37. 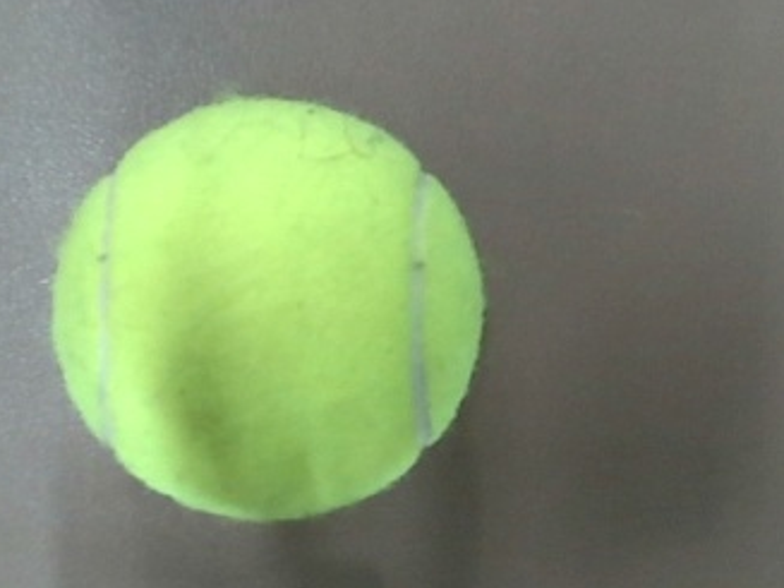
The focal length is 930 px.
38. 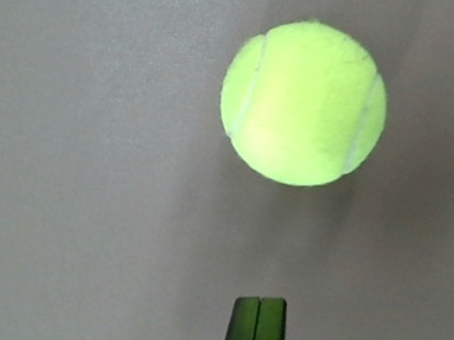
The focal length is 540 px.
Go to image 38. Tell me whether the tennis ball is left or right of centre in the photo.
right
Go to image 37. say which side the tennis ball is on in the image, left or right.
left
